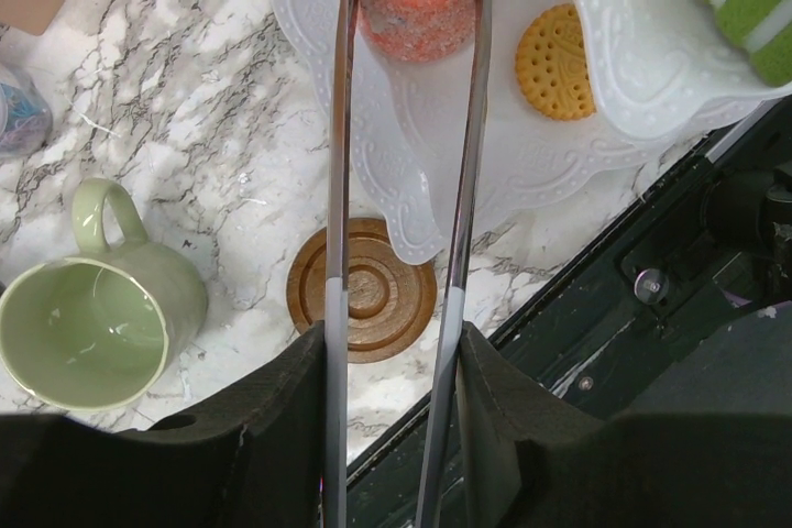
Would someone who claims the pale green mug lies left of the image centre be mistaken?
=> no
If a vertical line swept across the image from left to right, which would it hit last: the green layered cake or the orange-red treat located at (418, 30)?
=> the green layered cake
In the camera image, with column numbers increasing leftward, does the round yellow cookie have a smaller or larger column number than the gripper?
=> smaller
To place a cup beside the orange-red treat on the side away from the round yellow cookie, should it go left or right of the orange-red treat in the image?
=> left
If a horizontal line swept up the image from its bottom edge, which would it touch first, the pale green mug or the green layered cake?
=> the pale green mug
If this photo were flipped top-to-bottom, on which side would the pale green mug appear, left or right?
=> left
